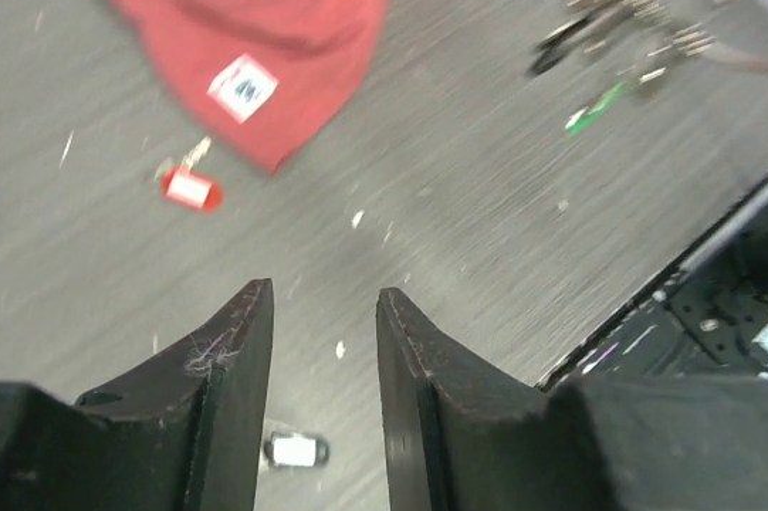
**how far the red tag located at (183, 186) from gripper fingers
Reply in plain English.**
Estimated at 319 millimetres.

